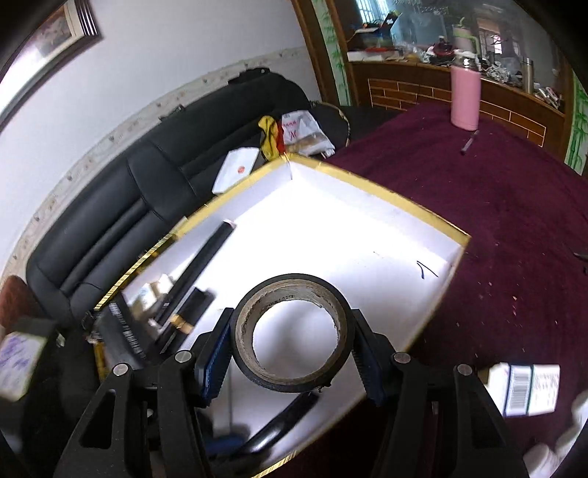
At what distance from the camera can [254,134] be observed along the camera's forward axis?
992mm

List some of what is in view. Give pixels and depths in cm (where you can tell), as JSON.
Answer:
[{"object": "tape roll", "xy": [294, 330], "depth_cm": 17.2}, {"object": "black sofa", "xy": [147, 191], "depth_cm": 78.5}, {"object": "white wall", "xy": [165, 55]}, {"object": "brown counter", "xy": [422, 91], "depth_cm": 73.0}, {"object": "tabletop", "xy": [496, 220]}]

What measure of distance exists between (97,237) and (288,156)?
942 millimetres

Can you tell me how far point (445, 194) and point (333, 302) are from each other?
9.03 inches

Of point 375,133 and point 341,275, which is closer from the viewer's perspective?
point 341,275

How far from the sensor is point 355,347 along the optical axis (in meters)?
0.093

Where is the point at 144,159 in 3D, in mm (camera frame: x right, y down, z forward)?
(-628, -408, 759)

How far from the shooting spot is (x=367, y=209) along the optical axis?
21.7cm

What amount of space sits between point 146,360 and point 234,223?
0.596ft

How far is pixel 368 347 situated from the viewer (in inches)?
3.13

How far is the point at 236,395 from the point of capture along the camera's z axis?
0.486ft

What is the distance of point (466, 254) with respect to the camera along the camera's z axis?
17.0 centimetres

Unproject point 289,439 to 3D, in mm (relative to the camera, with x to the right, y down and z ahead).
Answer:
(-1, 131, 119)

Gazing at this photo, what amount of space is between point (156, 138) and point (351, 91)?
113.1 cm

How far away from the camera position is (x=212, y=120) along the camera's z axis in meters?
0.891

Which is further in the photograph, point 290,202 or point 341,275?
point 290,202

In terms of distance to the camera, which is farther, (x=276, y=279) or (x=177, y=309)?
(x=177, y=309)

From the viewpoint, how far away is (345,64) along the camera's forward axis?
943mm
